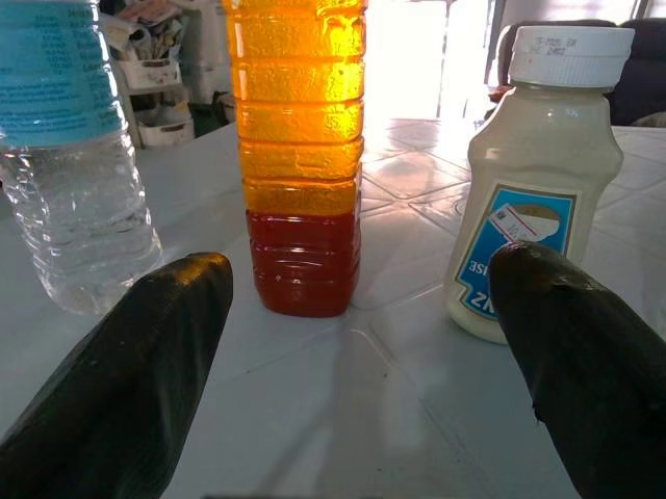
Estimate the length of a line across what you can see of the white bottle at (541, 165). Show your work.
Real span ≈ 13.3 cm
Endpoints: (471, 333), (599, 27)
Apparent span = √((599 − 471)² + (333 − 27)²) = 332 px
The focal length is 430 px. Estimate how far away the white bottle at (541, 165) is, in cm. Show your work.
Distance from the camera = focal length × real span / apparent span = 430 × 13.3 / 332 = 17.2 cm
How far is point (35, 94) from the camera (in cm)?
16.8
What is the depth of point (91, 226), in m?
0.210
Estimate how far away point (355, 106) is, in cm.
17.9
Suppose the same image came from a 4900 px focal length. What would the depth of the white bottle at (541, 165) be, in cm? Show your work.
Distance from the camera = focal length × real span / apparent span = 4900 × 13.3 / 332 = 196.3 cm
